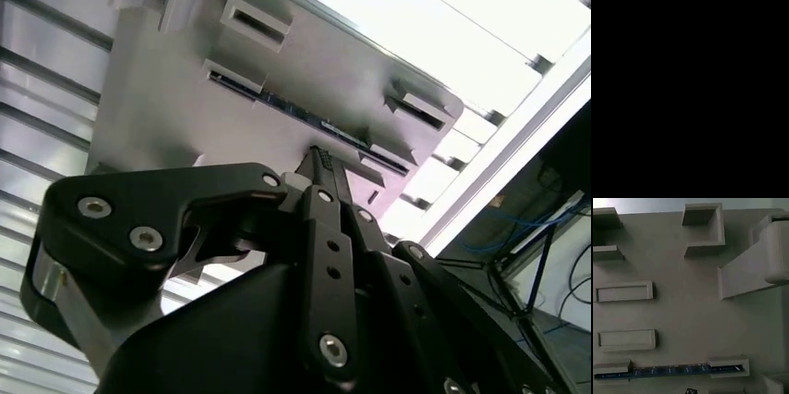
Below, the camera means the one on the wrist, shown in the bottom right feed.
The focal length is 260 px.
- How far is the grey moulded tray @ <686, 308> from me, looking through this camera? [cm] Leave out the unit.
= 25.8
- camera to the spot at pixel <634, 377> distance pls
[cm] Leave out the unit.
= 22.3
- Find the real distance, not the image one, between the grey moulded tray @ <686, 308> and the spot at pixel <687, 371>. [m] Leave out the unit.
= 0.061
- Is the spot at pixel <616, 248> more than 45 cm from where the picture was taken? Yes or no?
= No.
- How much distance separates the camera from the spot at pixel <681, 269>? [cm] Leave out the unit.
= 25.9
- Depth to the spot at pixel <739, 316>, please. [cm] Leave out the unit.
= 26.5
